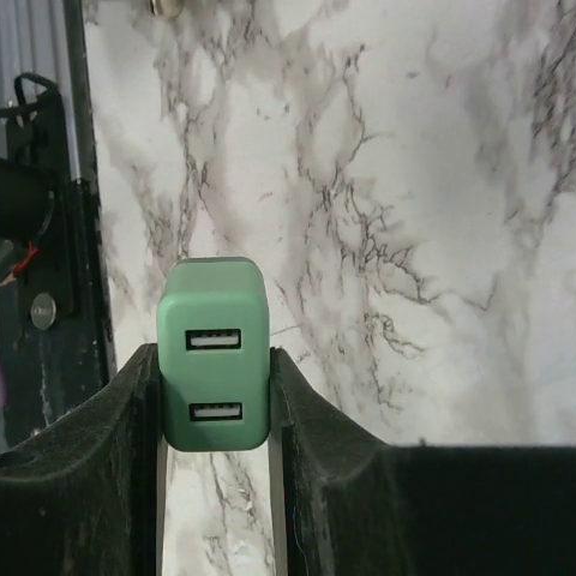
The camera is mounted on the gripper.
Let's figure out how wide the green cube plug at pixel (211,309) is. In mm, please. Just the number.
26
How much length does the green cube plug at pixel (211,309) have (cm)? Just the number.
4.8
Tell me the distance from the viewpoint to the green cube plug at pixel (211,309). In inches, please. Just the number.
4.7
